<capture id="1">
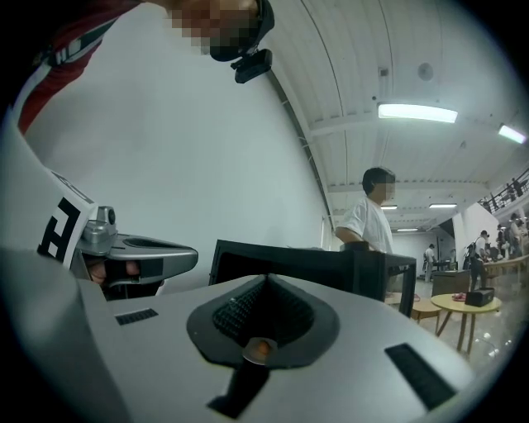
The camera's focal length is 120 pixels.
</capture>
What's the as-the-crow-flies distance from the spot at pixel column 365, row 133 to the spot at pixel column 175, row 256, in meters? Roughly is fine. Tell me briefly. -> Around 3.3 m.
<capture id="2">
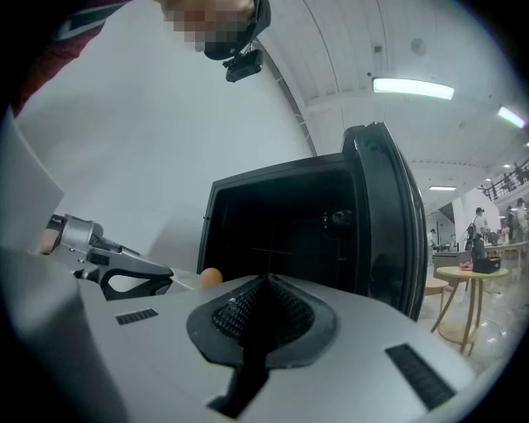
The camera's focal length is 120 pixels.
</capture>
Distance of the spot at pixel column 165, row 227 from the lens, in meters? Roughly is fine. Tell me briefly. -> Somewhere near 0.4 m.
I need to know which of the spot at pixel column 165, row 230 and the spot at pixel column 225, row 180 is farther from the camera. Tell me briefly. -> I'd go with the spot at pixel column 165, row 230.
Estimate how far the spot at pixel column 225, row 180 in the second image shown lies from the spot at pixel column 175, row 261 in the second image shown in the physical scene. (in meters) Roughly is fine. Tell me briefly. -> My estimate is 0.4 m.
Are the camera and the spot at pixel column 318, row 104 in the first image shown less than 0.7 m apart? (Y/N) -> N
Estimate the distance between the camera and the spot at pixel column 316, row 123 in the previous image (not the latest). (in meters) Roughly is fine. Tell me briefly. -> Roughly 2.1 m from the viewpoint.
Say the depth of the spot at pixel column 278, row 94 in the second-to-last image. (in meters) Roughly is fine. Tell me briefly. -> Depth: 1.6 m.
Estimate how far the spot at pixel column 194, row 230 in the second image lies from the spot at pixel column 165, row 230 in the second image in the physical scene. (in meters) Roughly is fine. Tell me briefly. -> Straight line: 0.1 m.
